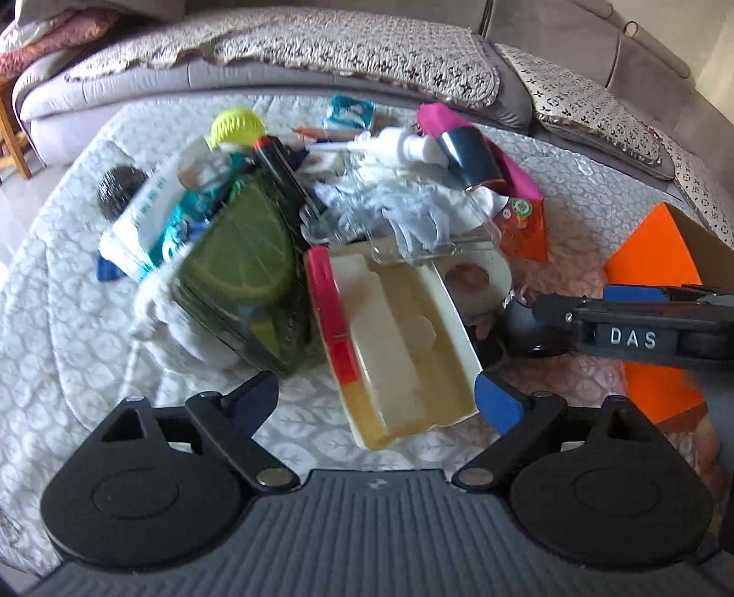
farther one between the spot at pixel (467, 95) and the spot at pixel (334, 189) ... The spot at pixel (467, 95).
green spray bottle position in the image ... No green spray bottle visible.
